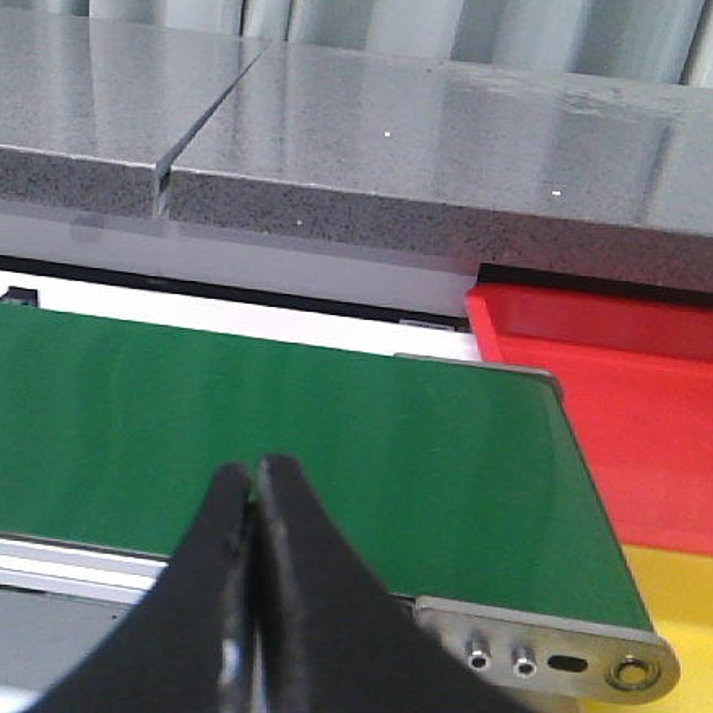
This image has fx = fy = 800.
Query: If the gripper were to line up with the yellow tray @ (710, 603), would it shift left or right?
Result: Should be right.
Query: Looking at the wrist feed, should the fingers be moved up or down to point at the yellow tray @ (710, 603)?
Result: Down in the wrist-cam view.
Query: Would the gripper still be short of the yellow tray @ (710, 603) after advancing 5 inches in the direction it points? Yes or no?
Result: yes
